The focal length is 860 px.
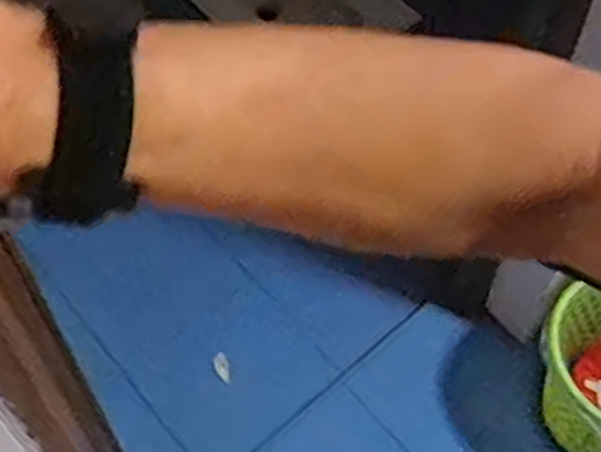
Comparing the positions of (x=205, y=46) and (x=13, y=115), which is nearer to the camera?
(x=13, y=115)

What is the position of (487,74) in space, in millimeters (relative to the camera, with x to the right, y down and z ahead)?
(66, -54, 297)

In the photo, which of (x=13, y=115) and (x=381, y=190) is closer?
(x=13, y=115)

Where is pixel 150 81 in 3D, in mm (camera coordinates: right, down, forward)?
(-45, -44, 259)

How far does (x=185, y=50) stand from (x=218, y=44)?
0.46 inches

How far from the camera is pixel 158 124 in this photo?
10.19 inches

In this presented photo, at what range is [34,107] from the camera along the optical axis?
0.816 ft

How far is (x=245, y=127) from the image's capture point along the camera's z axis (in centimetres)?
26.9

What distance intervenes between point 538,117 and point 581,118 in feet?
0.052

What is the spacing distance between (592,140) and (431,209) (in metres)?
0.061

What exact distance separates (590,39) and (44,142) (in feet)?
3.037

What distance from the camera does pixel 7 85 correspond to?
0.815 feet

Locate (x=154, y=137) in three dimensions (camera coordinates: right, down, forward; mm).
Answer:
(-44, -27, 260)

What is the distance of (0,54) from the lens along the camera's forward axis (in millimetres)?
252

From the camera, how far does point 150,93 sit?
0.258 m

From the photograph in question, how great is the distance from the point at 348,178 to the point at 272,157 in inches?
1.06

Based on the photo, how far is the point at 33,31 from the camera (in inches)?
10.22

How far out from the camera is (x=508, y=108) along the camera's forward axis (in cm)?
29.3

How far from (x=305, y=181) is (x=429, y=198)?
0.043m

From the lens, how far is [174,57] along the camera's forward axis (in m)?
0.267
